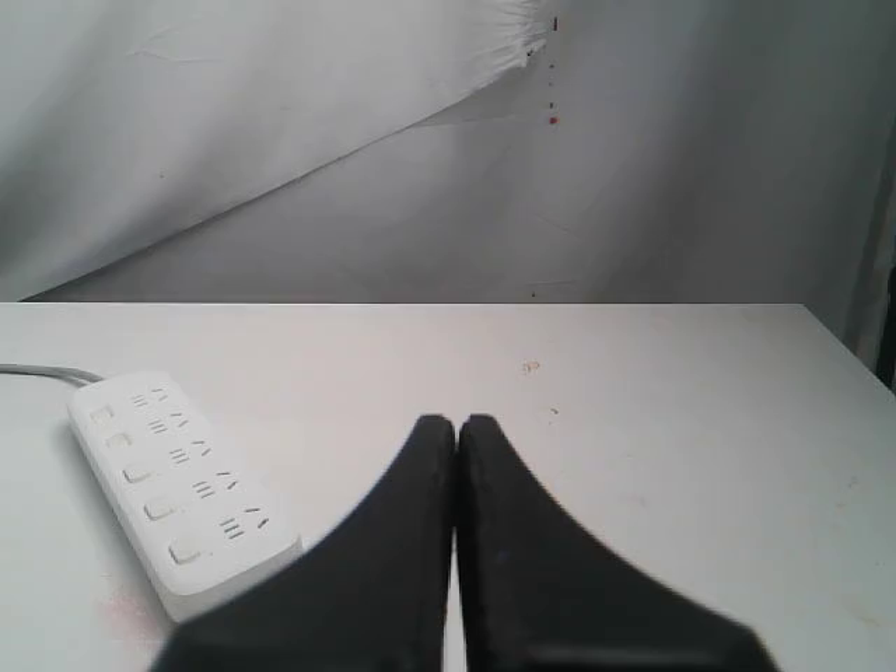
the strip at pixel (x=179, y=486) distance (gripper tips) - 34.5 cm
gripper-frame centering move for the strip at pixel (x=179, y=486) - left by 15.9 cm, down by 17.2 cm
